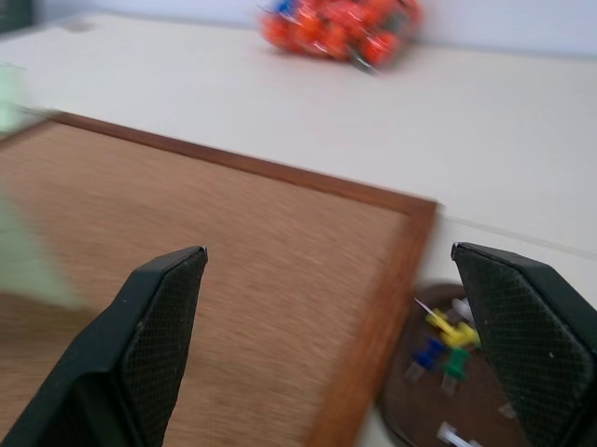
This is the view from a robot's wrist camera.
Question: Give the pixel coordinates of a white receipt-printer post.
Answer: not in this picture

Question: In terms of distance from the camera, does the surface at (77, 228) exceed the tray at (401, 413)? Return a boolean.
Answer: true

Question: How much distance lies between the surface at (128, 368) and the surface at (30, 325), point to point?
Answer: about 15.6 centimeters

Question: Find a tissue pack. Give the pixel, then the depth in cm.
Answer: no tissue pack visible

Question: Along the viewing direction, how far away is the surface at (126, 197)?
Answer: about 24.8 centimeters

